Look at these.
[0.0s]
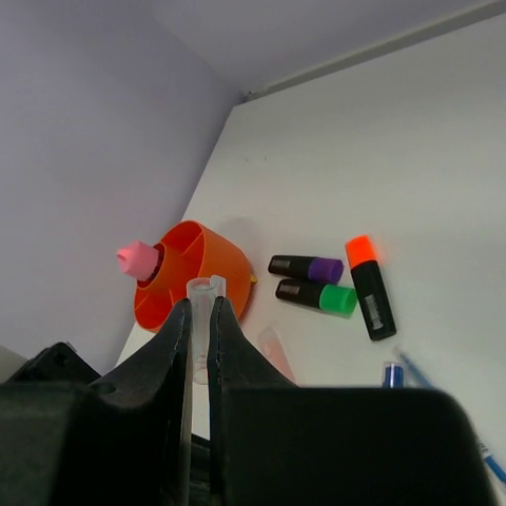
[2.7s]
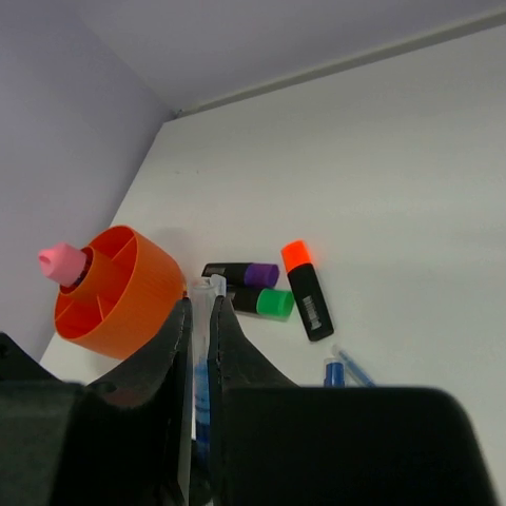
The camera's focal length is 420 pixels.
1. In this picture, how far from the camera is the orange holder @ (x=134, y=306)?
43.4 centimetres
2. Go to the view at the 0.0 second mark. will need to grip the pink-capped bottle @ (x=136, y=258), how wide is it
4.9 centimetres
